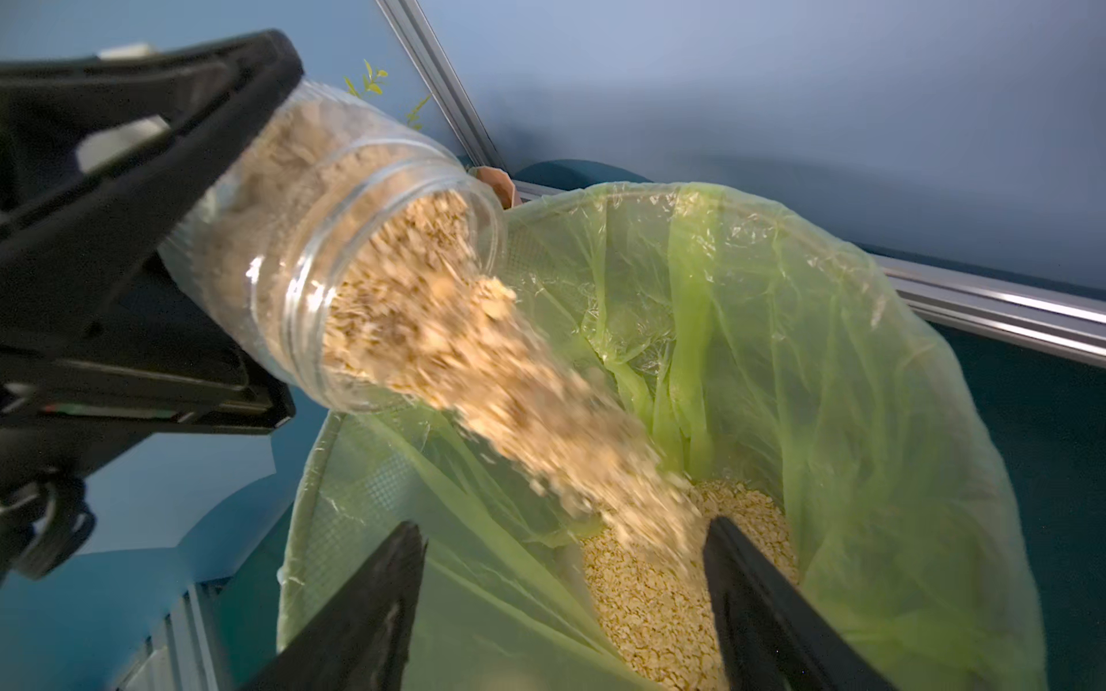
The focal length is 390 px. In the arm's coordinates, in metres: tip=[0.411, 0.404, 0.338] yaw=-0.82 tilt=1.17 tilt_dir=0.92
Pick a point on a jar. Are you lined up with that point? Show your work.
Jar: pixel (336, 166)
Going straight down, the gripper lands at: (687, 623)
Gap right in the image ~ -0.029 m
Gap up in the image ~ 0.064 m
Image right, in the arm's axes = (cos(yaw), sin(yaw)) = (cos(-0.82), sin(-0.82)) = (0.682, -0.731)
Image up, in the arm's axes = (-sin(yaw), cos(yaw)) = (0.731, 0.682)
Move = gap right * image right + gap up * image up = -0.029 * (0.682, -0.731) + 0.064 * (0.731, 0.682) = (0.027, 0.065) m
New position = tip + move = (0.411, 0.404) + (0.027, 0.065) = (0.438, 0.469) m
Distance to move = sqrt(0.027**2 + 0.065**2) = 0.070 m
Lined up (within 0.02 m)? 0.070 >= 0.02, so no
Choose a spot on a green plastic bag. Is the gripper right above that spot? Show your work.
Green plastic bag: pixel (746, 329)
Going straight down, the gripper lands at: (687, 623)
Gap right in the image ~ 0.077 m
Gap up in the image ~ 0.117 m
Image right, in the arm's axes = (cos(yaw), sin(yaw)) = (cos(-0.82), sin(-0.82)) = (0.682, -0.731)
Image up, in the arm's axes = (-sin(yaw), cos(yaw)) = (0.731, 0.682)
Move = gap right * image right + gap up * image up = 0.077 * (0.682, -0.731) + 0.117 * (0.731, 0.682) = (0.138, 0.024) m
New position = tip + move = (0.411, 0.404) + (0.138, 0.024) = (0.549, 0.428) m
Distance to move = sqrt(0.138**2 + 0.024**2) = 0.140 m
Lined up (within 0.02 m)? 0.140 >= 0.02, so no
